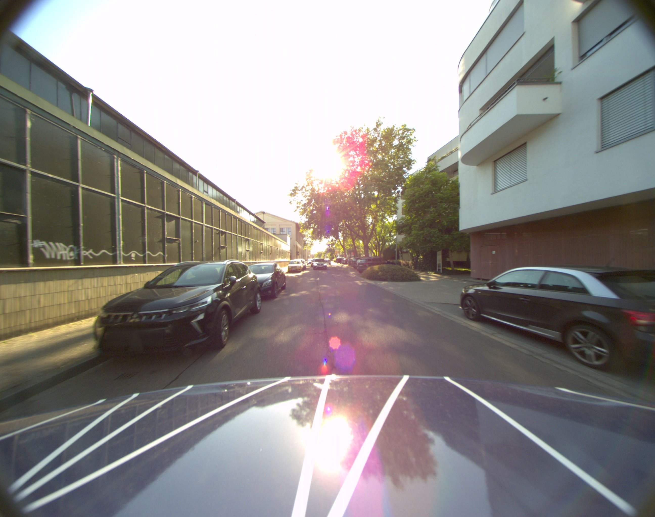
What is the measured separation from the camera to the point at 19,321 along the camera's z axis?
4266 mm

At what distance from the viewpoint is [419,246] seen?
61.5 feet

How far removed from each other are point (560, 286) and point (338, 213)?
25.9m

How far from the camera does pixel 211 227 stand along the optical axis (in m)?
12.3

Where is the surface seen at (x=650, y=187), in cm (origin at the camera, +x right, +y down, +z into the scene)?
(782, -179, 560)

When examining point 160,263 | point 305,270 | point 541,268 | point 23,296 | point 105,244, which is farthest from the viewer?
point 305,270

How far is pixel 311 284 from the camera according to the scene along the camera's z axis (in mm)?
14557

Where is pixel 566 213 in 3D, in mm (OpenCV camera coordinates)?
(8142, -1627, 7888)

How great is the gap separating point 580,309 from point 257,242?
21.3 metres

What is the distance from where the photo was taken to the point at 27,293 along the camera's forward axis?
14.3 ft

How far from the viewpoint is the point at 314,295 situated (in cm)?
1008

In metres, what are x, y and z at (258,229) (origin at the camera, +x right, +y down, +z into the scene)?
(-6.81, -3.06, 22.17)

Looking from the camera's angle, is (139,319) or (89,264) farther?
(89,264)

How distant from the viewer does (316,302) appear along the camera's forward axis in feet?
28.2

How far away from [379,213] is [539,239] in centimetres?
2571

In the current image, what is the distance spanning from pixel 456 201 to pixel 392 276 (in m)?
8.00

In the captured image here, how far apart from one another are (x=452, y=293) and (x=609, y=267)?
491 cm

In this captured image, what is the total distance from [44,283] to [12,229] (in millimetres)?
1114

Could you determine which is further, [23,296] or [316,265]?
[316,265]

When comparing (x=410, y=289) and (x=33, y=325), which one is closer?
(x=33, y=325)

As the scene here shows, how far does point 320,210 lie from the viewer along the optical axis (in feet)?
105

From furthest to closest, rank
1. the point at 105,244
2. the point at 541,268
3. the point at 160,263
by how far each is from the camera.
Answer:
1. the point at 541,268
2. the point at 160,263
3. the point at 105,244

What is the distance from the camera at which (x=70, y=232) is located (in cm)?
523
